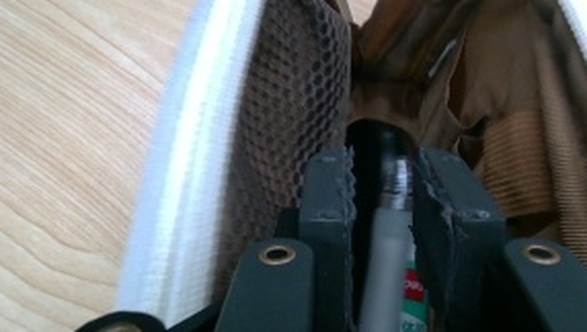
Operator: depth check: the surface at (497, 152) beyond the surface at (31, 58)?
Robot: no
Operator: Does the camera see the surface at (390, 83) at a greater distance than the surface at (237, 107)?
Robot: yes
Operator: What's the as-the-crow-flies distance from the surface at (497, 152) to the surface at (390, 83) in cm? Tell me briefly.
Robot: Roughly 9.6 centimeters in a straight line.
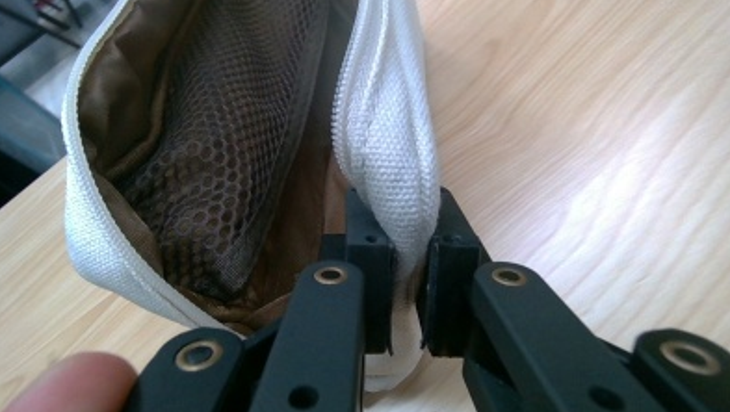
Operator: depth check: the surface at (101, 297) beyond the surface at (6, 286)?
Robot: no
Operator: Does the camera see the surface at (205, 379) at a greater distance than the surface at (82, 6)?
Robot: no
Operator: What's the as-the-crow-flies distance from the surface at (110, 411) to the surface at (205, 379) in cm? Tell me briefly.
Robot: Roughly 1.2 centimeters in a straight line.
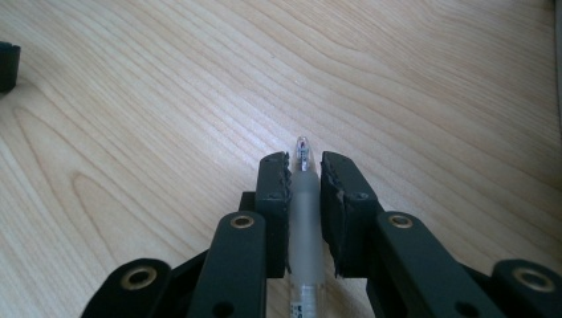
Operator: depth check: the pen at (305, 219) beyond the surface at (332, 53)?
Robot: no
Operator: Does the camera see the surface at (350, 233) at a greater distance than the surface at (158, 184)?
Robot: no
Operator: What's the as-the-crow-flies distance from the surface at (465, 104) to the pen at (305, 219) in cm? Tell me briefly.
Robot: Roughly 9.6 centimeters in a straight line.
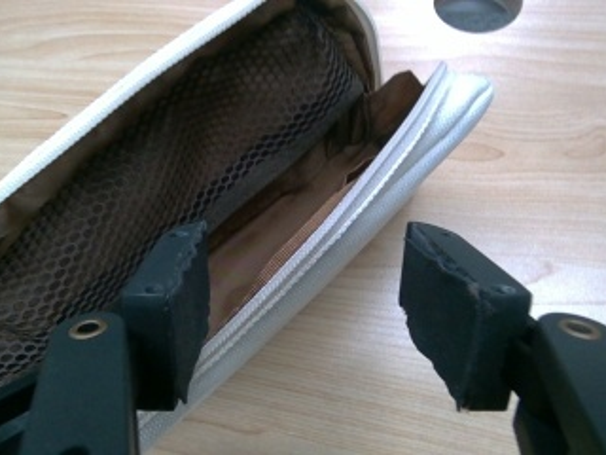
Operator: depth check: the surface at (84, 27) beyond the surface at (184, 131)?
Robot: yes
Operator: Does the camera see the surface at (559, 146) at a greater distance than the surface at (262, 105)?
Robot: yes
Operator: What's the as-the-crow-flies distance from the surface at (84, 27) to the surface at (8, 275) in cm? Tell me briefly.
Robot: Roughly 23.6 centimeters in a straight line.
